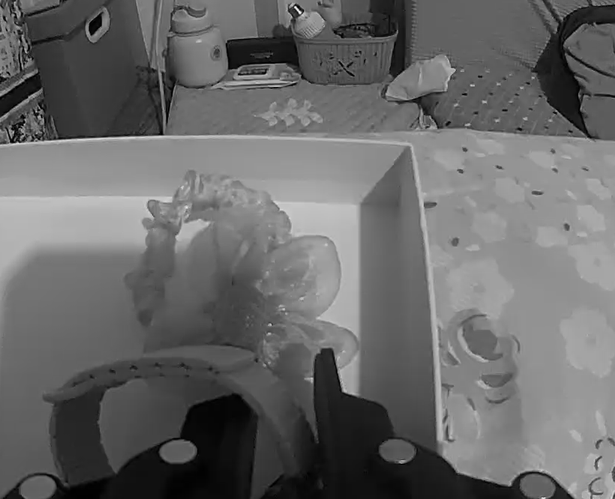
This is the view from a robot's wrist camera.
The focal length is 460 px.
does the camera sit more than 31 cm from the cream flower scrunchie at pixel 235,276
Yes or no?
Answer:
No.
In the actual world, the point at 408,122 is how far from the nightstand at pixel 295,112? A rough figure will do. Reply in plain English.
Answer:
roughly 19 cm
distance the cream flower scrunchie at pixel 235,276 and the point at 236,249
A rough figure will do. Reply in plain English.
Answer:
Just about 1 cm.
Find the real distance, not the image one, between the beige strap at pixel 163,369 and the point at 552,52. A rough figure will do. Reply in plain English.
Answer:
It's about 90 cm.
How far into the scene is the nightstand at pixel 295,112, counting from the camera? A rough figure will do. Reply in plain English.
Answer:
It's roughly 78 cm from the lens.
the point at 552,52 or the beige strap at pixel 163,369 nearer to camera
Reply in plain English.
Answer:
Closer: the beige strap at pixel 163,369
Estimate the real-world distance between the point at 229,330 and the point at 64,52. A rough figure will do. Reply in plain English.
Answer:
Straight line: 67 cm.
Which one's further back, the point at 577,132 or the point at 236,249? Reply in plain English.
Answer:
The point at 577,132 is further away.
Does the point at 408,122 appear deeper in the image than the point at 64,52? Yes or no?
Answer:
Yes.
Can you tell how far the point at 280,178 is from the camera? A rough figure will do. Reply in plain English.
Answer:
Around 19 cm.
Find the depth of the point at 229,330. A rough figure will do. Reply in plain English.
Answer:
13 cm, roughly.
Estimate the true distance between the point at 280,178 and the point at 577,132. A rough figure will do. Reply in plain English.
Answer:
That's roughly 66 cm.
